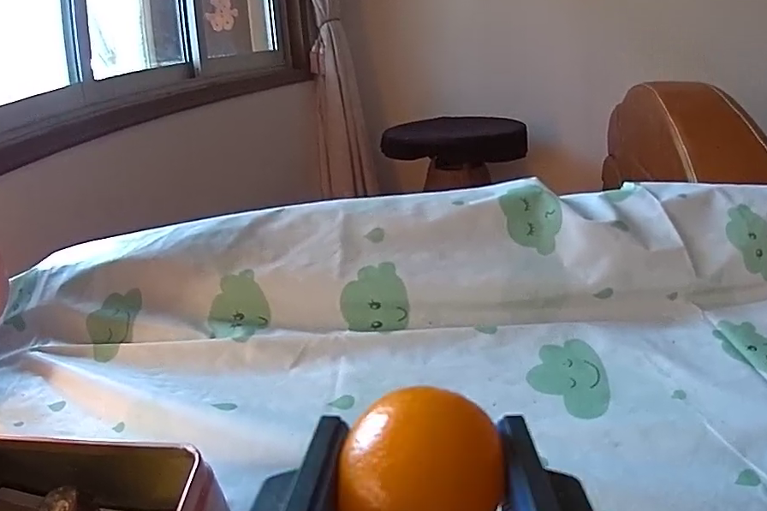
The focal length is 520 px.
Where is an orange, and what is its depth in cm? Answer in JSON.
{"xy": [419, 476], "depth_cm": 9.3}
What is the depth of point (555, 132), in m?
2.302
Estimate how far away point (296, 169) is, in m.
2.111
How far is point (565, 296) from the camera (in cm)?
33.0
